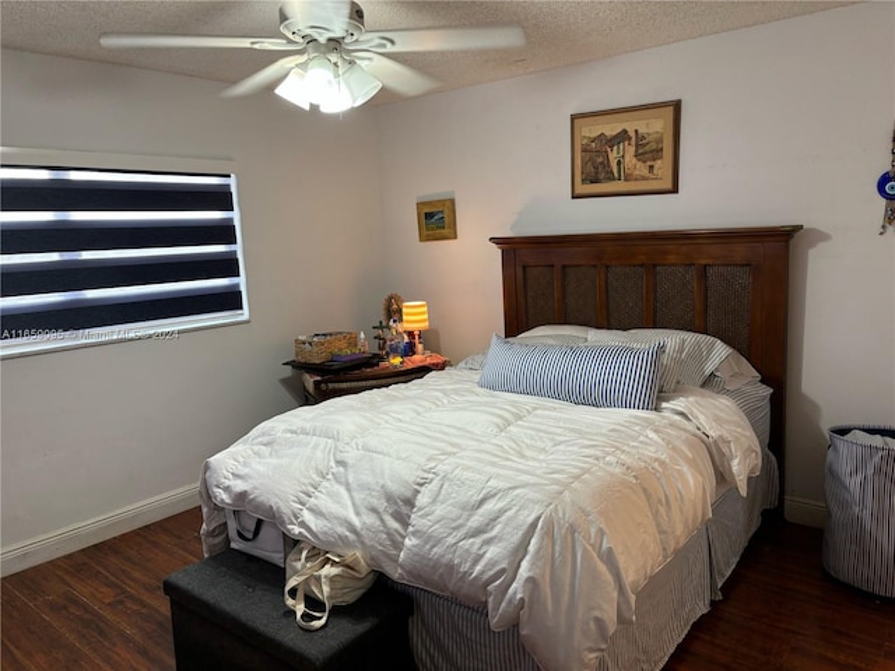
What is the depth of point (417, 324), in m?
4.15
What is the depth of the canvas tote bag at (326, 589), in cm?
198.2
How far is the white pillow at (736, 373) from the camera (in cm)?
305.3
